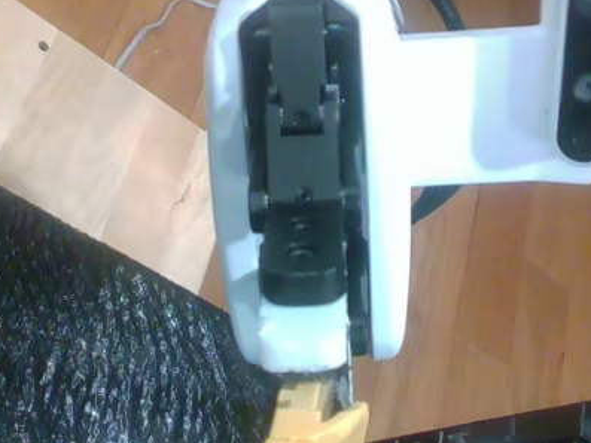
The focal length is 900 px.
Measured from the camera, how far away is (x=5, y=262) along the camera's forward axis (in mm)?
504

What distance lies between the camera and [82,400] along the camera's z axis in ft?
1.67

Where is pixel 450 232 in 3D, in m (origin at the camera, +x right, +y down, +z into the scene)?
(0.388, 0.028, 2.267)

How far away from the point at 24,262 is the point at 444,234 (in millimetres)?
1814

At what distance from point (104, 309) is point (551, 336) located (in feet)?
6.72

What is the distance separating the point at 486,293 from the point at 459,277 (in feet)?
0.34

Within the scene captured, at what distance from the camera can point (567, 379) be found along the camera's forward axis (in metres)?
2.40

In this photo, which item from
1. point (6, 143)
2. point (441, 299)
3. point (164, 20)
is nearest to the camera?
point (6, 143)

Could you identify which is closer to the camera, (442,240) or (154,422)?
(154,422)

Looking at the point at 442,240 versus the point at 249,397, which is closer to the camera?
the point at 249,397

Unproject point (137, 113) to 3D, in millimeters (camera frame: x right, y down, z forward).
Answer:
(-123, -84, 717)

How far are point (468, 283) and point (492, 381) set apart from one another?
9.78 inches

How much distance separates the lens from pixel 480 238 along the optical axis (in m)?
2.33

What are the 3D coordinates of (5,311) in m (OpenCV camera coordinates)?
(-0.158, 0.049, 0.496)

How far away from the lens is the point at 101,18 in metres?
1.79

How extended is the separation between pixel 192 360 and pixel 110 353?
57 mm

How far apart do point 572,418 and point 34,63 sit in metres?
0.45

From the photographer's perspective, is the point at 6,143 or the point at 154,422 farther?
the point at 6,143

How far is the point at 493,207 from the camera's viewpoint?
2.41 m

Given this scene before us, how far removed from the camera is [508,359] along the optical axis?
2.26 metres

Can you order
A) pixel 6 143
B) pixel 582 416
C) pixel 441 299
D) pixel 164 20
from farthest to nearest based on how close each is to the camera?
pixel 441 299, pixel 164 20, pixel 6 143, pixel 582 416

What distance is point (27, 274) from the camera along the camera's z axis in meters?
0.51

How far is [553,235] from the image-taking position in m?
2.55
